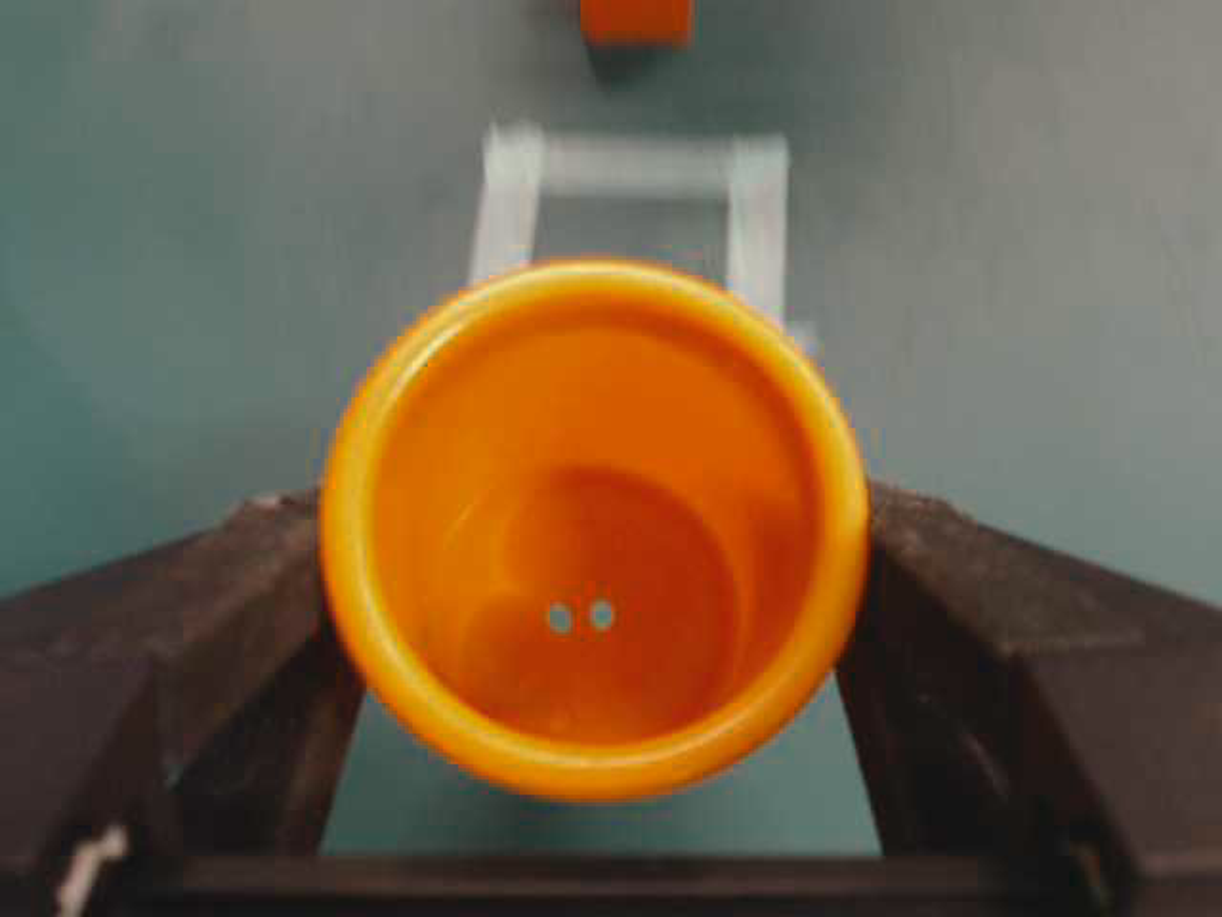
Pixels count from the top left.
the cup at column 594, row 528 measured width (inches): 2
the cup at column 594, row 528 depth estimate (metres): 0.16
